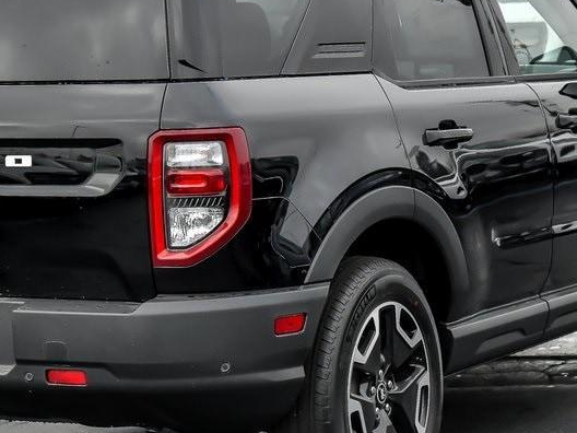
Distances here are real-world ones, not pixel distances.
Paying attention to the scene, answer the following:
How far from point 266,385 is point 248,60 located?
89cm

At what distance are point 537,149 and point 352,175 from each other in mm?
1188

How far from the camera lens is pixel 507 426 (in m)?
6.15

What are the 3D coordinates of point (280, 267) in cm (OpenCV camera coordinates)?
(-2, 14, 441)

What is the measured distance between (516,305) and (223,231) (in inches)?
66.6

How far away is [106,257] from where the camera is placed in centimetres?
432

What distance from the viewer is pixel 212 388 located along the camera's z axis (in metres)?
4.37

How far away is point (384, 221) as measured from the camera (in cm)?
491

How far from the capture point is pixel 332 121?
183 inches

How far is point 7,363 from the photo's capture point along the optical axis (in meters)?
4.44

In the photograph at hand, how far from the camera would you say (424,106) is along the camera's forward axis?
5.12 meters

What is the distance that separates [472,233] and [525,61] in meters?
0.86

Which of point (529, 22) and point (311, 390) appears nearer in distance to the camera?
point (311, 390)

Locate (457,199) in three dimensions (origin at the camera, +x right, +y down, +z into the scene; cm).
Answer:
(53, -5, 520)

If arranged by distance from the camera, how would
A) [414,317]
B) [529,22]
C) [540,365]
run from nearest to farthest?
[414,317], [529,22], [540,365]

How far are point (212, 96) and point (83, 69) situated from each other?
382mm

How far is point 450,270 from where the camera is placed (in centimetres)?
522

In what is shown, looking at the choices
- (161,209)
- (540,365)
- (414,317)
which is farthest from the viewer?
(540,365)

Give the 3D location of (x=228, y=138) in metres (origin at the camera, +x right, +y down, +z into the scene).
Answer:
(-0.15, -0.20, 4.28)

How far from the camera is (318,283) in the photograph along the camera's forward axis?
178 inches

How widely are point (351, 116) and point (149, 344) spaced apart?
95 centimetres

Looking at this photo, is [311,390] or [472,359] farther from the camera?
[472,359]

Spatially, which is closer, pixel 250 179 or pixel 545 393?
pixel 250 179
